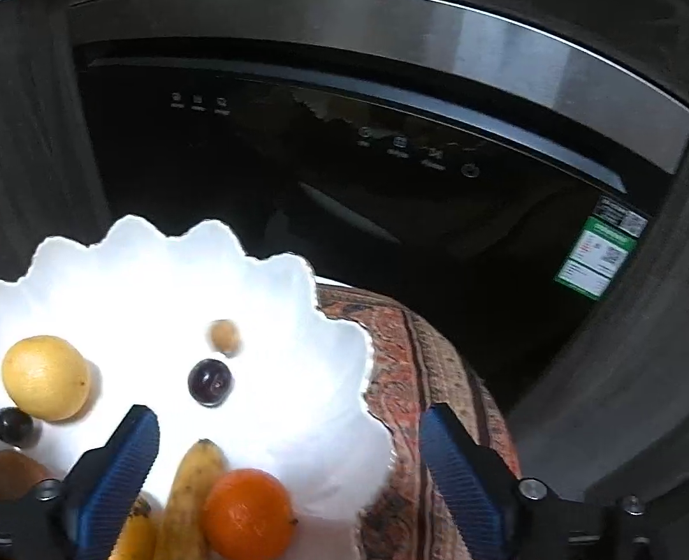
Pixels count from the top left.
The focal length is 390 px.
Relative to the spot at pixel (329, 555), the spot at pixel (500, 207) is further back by 0.143 meters.
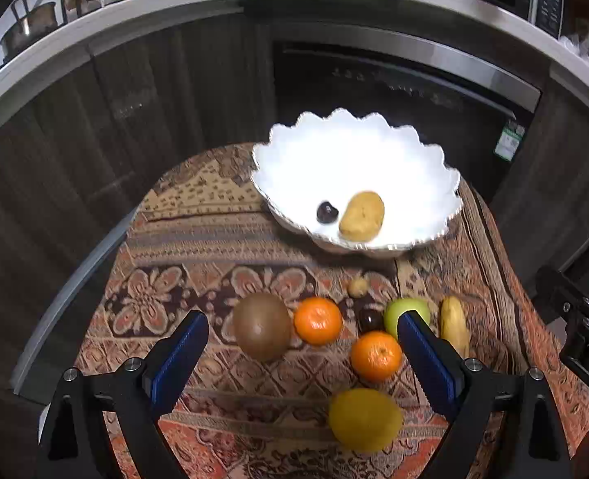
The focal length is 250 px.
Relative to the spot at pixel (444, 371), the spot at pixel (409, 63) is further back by 0.299 meters.
